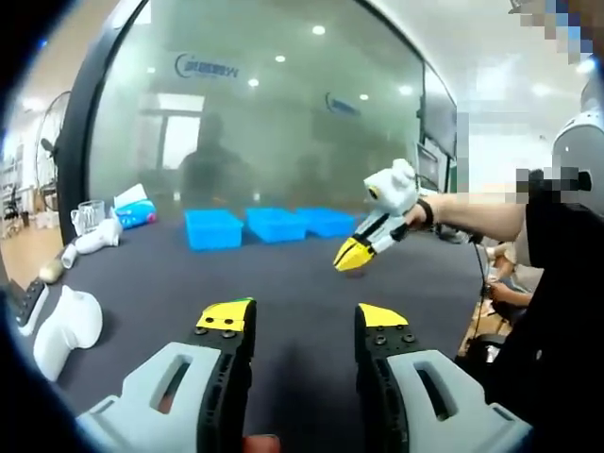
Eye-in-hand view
I want to know how far the dark table at (293, 283) is from the camera. In cm, please. A rough figure will do. Number only. Answer: 30
Which is the more distant of the spot at (288, 358) and the tissue pack at (137, 212)? Answer: tissue pack at (137, 212)
Check which of the spot at (244, 57) and the spot at (292, 255) is farther from the camera. Answer: spot at (244, 57)
Depth-wise, which is further back, the spot at (447, 211) or the spot at (332, 312)? Answer: spot at (447, 211)
I need to know which of the spot at (394, 182) and the spot at (437, 348) is farther from the camera. Answer: spot at (394, 182)
Let me check the distance from the dark table at (293, 283) to the tissue pack at (137, 212). In cm, please. A rough figure will do. Number only. Answer: 47
How far are the spot at (437, 348) and the spot at (447, 211) from each other (cm)? A rough figure will do. Number only. Answer: 23
Say how far the spot at (244, 57) is from the spot at (332, 312). In cm, please. A rough figure will do. Number only. Answer: 82
